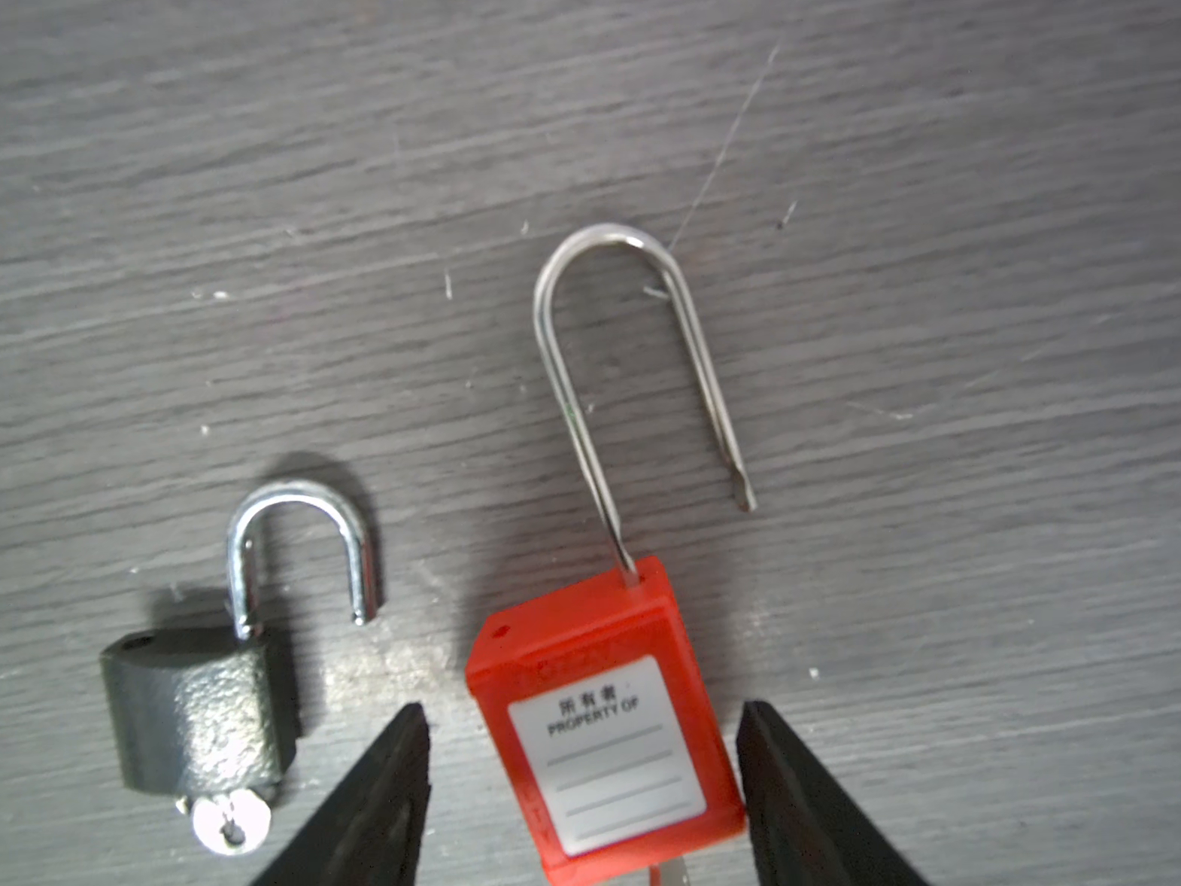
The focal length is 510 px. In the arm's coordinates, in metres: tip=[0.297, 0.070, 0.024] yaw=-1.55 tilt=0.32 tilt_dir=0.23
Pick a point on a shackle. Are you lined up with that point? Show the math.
Shackle: pixel (602, 235)
Going straight down, the gripper lands at: (581, 730)
Offset right in the image ~ 0.003 m
Offset up in the image ~ 0.085 m
Image right, in the arm's axes = (cos(yaw), sin(yaw)) = (cos(-1.55), sin(-1.55)) = (0.021, -1.000)
Image up, in the arm's axes = (-sin(yaw), cos(yaw)) = (1.000, 0.021)
Move = offset right * image right + offset up * image up = 0.003 * (0.021, -1.000) + 0.085 * (1.000, 0.021) = (0.085, -0.001) m
Goal = tip + move = (0.297, 0.070) + (0.085, -0.001) = (0.382, 0.069) m
Distance to move = sqrt(0.085**2 + (-0.001)**2) = 0.085 m
Lined up (within 0.02 m)? 0.085 >= 0.02, so no
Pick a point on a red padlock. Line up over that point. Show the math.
Red padlock: pixel (582, 674)
Going straight down, the gripper lands at: (581, 730)
Offset right in the image ~ 0.000 m
Offset up in the image ~ 0.013 m
Image right, in the arm's axes = (cos(yaw), sin(yaw)) = (cos(-1.55), sin(-1.55)) = (0.021, -1.000)
Image up, in the arm's axes = (-sin(yaw), cos(yaw)) = (1.000, 0.021)
Move = offset right * image right + offset up * image up = 0.000 * (0.021, -1.000) + 0.013 * (1.000, 0.021) = (0.013, 0.000) m
Goal = tip + move = (0.297, 0.070) + (0.013, 0.000) = (0.310, 0.070) m
Distance to move = sqrt(0.013**2 + 0.000**2) = 0.013 m
Lined up already (within 0.02 m)? 0.013 < 0.02, so yes
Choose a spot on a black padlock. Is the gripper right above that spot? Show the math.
Black padlock: pixel (201, 727)
Going straight down, the gripper lands at: (581, 730)
Offset right in the image ~ -0.074 m
Offset up in the image ~ -0.002 m
Image right, in the arm's axes = (cos(yaw), sin(yaw)) = (cos(-1.55), sin(-1.55)) = (0.021, -1.000)
Image up, in the arm's axes = (-sin(yaw), cos(yaw)) = (1.000, 0.021)
Move = offset right * image right + offset up * image up = -0.074 * (0.021, -1.000) + (-0.002) * (1.000, 0.021) = (-0.004, 0.074) m
Goal = tip + move = (0.297, 0.070) + (-0.004, 0.074) = (0.293, 0.144) m
Distance to move = sqrt((-0.004)**2 + 0.074**2) = 0.074 m
Lined up (within 0.02 m)? 0.074 >= 0.02, so no
